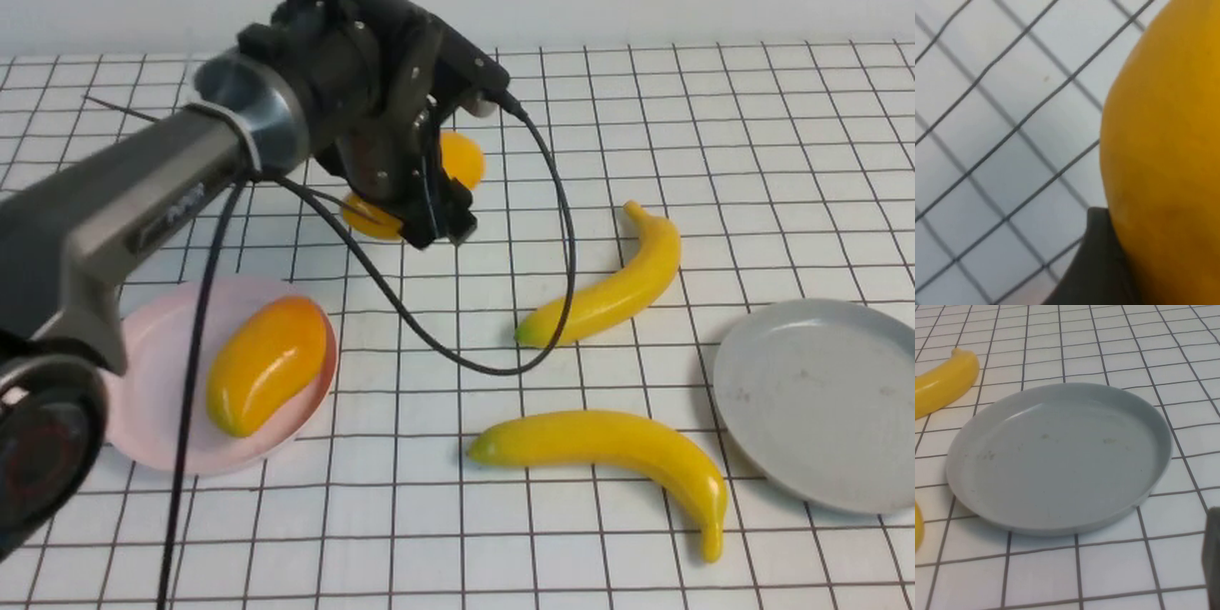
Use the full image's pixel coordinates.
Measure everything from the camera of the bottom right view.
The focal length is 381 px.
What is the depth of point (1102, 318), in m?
0.55
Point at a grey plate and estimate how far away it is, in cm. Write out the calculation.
Position in the image: (1057, 454)
Endpoints: (946, 465), (1171, 454)
Size in pixels = sqrt((1171 - 946)^2 + (465 - 454)^2) = 225 px
True size ≈ 18.1 cm
Distance = focal length * true size / size in pixels = 381 * 18.1 / 225 = 30.6 cm
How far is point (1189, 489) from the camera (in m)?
0.30
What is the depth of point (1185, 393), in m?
0.39
